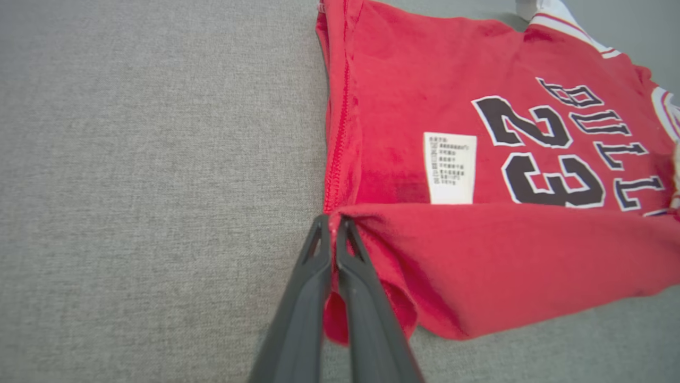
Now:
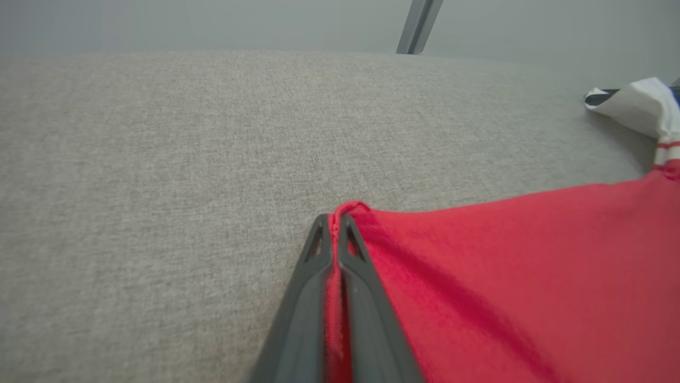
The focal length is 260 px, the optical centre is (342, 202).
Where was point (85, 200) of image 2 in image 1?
[210, 39]
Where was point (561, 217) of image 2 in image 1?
[476, 89]
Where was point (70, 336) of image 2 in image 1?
[214, 85]
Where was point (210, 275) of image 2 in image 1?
[275, 75]
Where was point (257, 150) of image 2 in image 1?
[299, 29]
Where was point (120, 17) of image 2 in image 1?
out of view
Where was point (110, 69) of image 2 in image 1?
out of view
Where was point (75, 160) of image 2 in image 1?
[199, 21]
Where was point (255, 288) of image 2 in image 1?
[296, 83]
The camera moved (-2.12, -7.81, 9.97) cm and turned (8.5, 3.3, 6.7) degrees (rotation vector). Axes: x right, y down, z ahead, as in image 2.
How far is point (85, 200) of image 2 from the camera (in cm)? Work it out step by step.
Same point in image 1: (210, 39)
Lens distortion: too large to triangulate
Estimated depth ≈ 9.4 cm
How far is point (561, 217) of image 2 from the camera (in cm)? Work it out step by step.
Same point in image 1: (476, 89)
Lens distortion: small
With the camera's turn undone = (476, 89) rotated by (-8.5, -3.3, -6.7) degrees = (440, 122)
Disparity in x = 440 - 561 = -121 px
Pixels from centre = 440 - 342 = 98 px
Depth = (focal length * move right - pixels from centre * move ahead) / disparity = (260 * (-2.12) - 98 * 9.97) / (-121) = (-551.2 - 977.06) / (-121) = -1528.26 / (-121) = 12.6 cm
